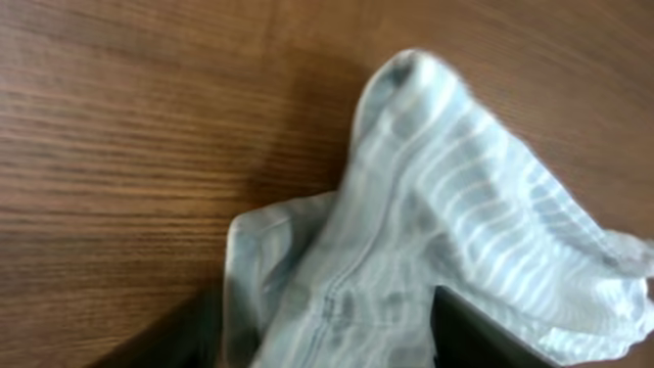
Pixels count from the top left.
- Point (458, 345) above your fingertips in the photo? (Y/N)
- N
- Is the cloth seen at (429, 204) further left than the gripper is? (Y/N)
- N
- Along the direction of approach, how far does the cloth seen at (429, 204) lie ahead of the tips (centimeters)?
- About 5.1 centimeters
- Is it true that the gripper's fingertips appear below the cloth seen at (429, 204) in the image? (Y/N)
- Y
